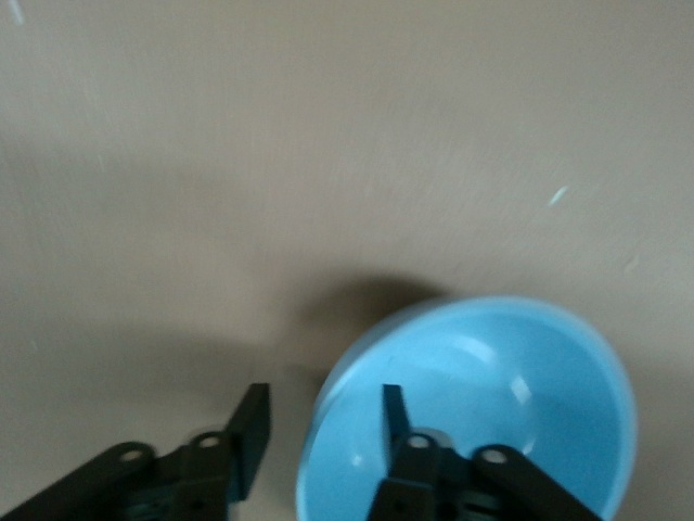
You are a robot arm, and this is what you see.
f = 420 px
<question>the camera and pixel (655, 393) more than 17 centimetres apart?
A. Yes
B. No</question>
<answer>A.</answer>
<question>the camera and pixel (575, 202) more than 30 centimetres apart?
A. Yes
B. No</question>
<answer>B.</answer>
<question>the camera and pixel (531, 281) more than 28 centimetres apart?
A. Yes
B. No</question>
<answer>B.</answer>
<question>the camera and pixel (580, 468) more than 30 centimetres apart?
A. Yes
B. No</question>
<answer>B.</answer>
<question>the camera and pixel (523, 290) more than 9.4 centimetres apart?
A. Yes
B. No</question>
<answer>A.</answer>
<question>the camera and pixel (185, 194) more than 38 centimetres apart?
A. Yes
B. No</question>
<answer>B.</answer>
